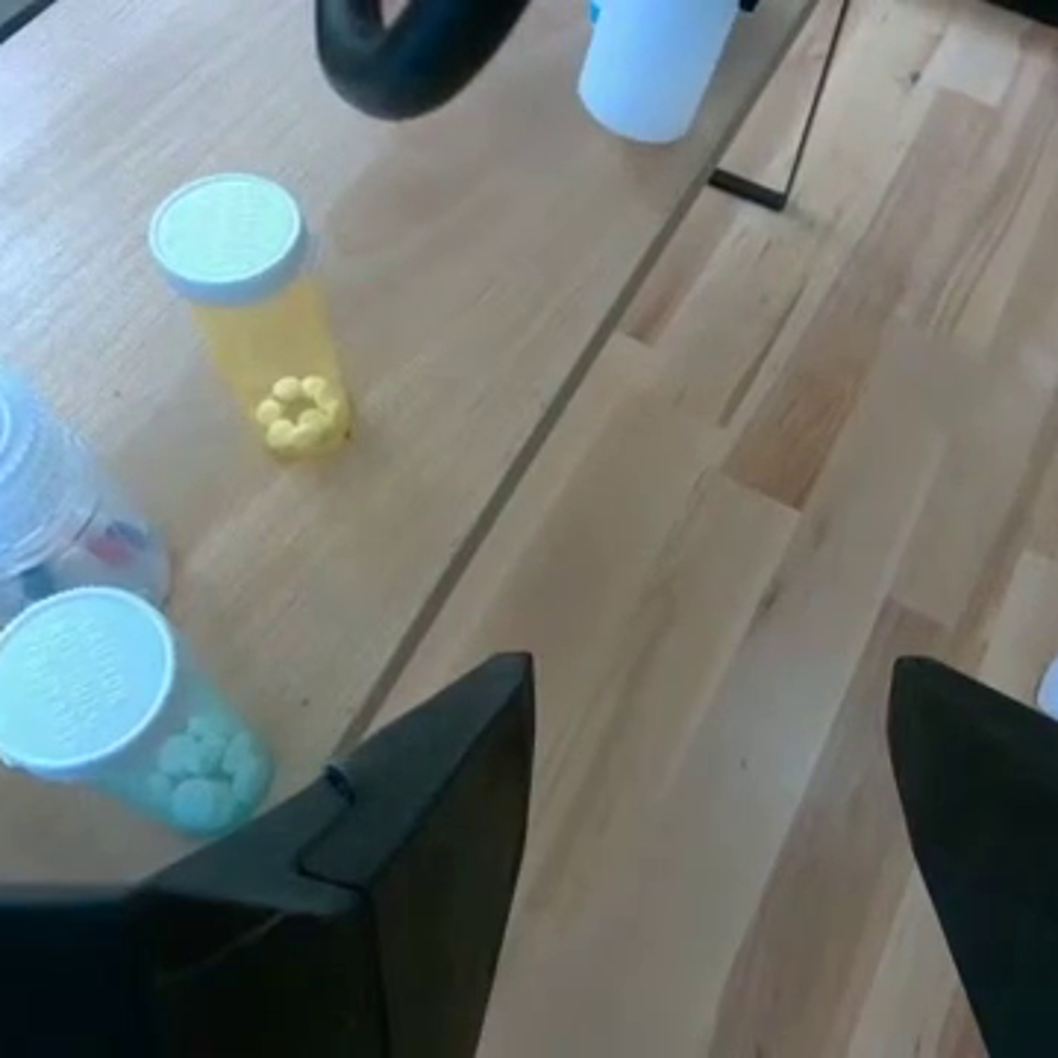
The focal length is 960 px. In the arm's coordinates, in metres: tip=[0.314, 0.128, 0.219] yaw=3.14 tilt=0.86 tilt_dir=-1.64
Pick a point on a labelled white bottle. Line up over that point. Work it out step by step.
Labelled white bottle: pixel (668, 48)
Where the gripper would land: (626, 937)
Gap right in the picture ≈ 0.000 m
Gap up in the picture ≈ 0.196 m
Picture right, in the arm's axes = (cos(yaw), sin(yaw)) = (cos(3.14), sin(3.14)) = (-1.000, 0.002)
Picture up, in the arm's axes = (-sin(yaw), cos(yaw)) = (-0.002, -1.000)
Move = gap right × picture right + gap up × picture up = 0.000 × (-1.000, 0.002) + 0.196 × (-0.002, -1.000) = (0.000, -0.196) m
Target = tip + move = (0.314, 0.128) + (0.000, -0.196) = (0.314, -0.068) m
Length of the move = √(0.000² + (-0.196)²) = 0.196 m
Already lined up (within 0.02 m)? 0.196 ≥ 0.02, so no
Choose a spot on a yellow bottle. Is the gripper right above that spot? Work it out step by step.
Yellow bottle: pixel (230, 239)
Where the gripper would land: (626, 937)
Gap right in the picture ≈ -0.082 m
Gap up in the picture ≈ 0.091 m
Picture right, in the arm's axes = (cos(yaw), sin(yaw)) = (cos(3.14), sin(3.14)) = (-1.000, 0.002)
Picture up, in the arm's axes = (-sin(yaw), cos(yaw)) = (-0.002, -1.000)
Move = gap right × picture right + gap up × picture up = -0.082 × (-1.000, 0.002) + 0.091 × (-0.002, -1.000) = (0.082, -0.091) m
Target = tip + move = (0.314, 0.128) + (0.082, -0.091) = (0.396, 0.037) m
Length of the move = √(0.082² + (-0.091)²) = 0.122 m
Lined up (within 0.02 m)? 0.122 ≥ 0.02, so no
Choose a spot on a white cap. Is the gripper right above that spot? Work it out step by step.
White cap: pixel (72, 692)
Where the gripper would land: (626, 937)
Gap right in the picture ≈ -0.087 m
Gap up in the picture ≈ 0.008 m
Picture right, in the arm's axes = (cos(yaw), sin(yaw)) = (cos(3.14), sin(3.14)) = (-1.000, 0.002)
Picture up, in the arm's axes = (-sin(yaw), cos(yaw)) = (-0.002, -1.000)
Move = gap right × picture right + gap up × picture up = -0.087 × (-1.000, 0.002) + 0.008 × (-0.002, -1.000) = (0.087, -0.008) m
Target = tip + move = (0.314, 0.128) + (0.087, -0.008) = (0.401, 0.120) m
Length of the move = √(0.087² + (-0.008)²) = 0.087 m
Lined up (within 0.02 m)? 0.087 ≥ 0.02, so no
